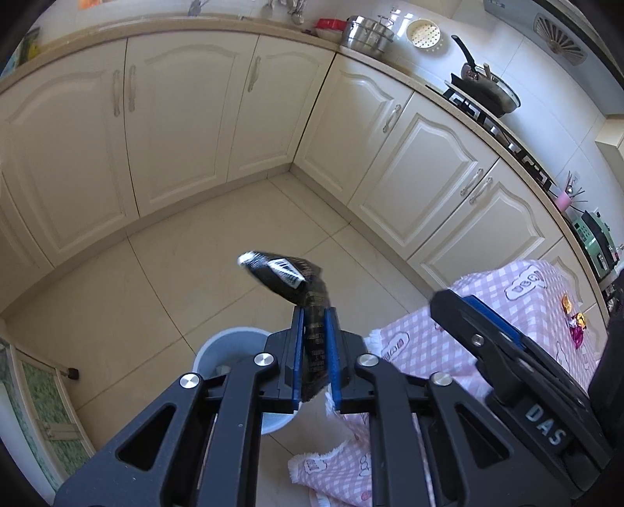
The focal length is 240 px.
40 cm: is the surface at (442, 251) farther than that from the camera?
Answer:
Yes
Which one's further back, the surface at (359, 348) or the surface at (363, 196)? Use a full sentence.
Answer:
In terms of distance to the camera, between the surface at (359, 348) and the surface at (363, 196) the larger belongs to the surface at (363, 196).
At what distance from the camera does the surface at (447, 407) appear (centimeters)? Use a full sentence.
Answer:
The z-distance from the camera to the surface at (447, 407) is 5.0 cm.
Given 47 cm, is the surface at (389, 194) nearer the camera than that?
Answer:
No
I want to know how far the surface at (109, 285) is from the camera. (in centimeters) Use a full sentence.
Answer:
From the lens, the surface at (109, 285) is about 63.7 cm away.
Could you estimate how far the surface at (341, 149) is from the camera (centimeters)? Use a full sentence.
Answer:
Along the camera's viewing axis, the surface at (341, 149) is 106.2 cm out.
Calculate the distance from the surface at (447, 407) to the surface at (389, 194). (in centimeters) Use a full sentence.
Answer:
The distance of the surface at (447, 407) from the surface at (389, 194) is about 106.0 cm.
